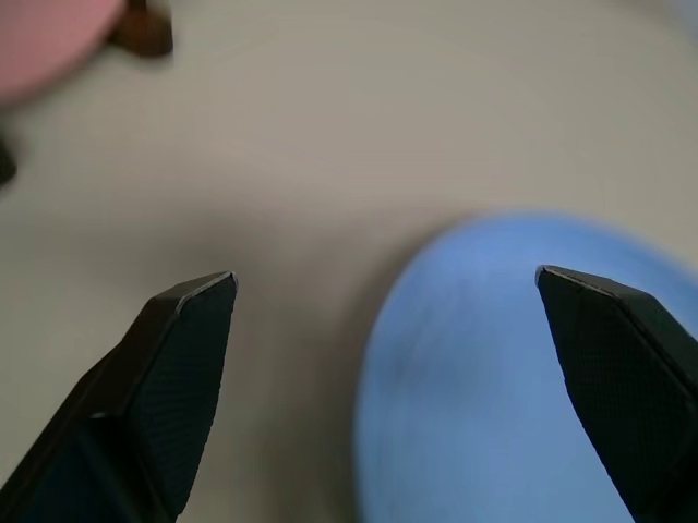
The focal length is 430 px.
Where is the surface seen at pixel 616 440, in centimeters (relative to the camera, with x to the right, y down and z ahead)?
(4.7, 3.1, 7.2)

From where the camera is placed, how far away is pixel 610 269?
195mm

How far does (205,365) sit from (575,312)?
0.239 feet

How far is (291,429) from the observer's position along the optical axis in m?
0.127

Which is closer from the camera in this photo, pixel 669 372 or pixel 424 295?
pixel 669 372

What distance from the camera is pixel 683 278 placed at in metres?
0.195

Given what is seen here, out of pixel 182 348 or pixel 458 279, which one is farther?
pixel 458 279

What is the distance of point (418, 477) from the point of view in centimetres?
12.8

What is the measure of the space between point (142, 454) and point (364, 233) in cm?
13.6

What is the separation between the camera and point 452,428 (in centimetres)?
13.5

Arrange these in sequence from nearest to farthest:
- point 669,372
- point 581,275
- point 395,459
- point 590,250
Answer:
point 669,372
point 581,275
point 395,459
point 590,250

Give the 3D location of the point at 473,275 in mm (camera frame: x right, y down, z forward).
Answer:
(51, 5, 169)

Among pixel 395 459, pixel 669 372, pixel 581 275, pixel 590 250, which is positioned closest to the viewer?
pixel 669 372

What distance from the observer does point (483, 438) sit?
0.134 m

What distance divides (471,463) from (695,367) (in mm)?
86

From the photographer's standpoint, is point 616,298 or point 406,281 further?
point 406,281

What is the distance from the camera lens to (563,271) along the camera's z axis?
0.093 meters

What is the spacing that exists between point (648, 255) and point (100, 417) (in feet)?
0.742

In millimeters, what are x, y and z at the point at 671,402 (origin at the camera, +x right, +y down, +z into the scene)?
(47, 20, 60)

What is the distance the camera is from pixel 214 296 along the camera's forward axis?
0.282ft

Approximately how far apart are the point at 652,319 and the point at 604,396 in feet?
0.055

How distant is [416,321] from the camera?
15.2cm

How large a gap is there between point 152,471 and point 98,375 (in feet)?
0.052
